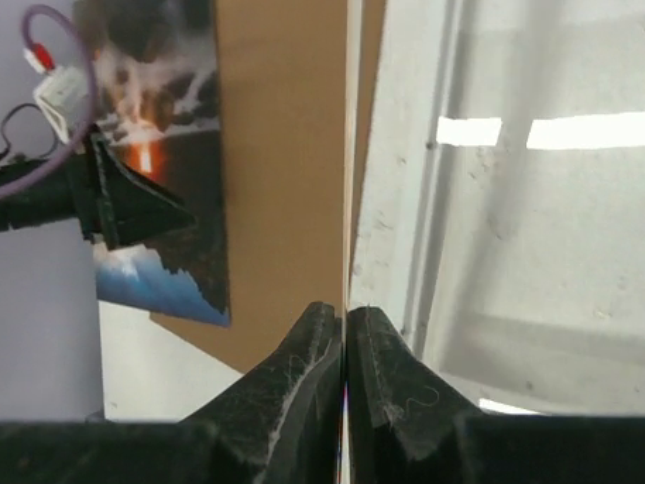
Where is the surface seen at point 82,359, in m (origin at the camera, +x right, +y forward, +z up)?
(-0.338, 0.886, -0.166)

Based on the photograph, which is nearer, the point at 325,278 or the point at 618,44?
the point at 618,44

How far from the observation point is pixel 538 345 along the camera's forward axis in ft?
1.348

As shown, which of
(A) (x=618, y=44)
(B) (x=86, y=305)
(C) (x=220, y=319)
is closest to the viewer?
(A) (x=618, y=44)

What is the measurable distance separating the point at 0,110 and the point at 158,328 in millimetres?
339

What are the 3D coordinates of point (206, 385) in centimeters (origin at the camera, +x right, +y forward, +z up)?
(-12.7, 69.0, -16.0)

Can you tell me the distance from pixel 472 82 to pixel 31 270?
25.38 inches

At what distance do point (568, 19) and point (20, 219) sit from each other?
45.5cm

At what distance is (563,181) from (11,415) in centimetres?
75.9

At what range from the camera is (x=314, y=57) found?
0.529 meters

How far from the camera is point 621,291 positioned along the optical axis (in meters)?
0.370

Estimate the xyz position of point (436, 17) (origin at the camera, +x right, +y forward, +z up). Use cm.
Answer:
(8.4, 44.2, 16.5)

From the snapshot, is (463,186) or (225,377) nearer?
(463,186)

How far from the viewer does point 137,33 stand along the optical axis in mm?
718

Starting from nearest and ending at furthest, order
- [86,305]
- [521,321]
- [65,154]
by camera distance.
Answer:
1. [521,321]
2. [65,154]
3. [86,305]

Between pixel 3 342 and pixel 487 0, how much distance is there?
71.8 cm

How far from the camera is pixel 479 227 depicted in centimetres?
43.5

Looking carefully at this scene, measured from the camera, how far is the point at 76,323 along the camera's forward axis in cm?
87.4

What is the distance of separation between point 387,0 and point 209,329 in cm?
38.6

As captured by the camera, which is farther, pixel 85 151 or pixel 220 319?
pixel 220 319

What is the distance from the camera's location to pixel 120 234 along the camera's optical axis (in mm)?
548

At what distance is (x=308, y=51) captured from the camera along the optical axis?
21.01 inches

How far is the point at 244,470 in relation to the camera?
0.043 m
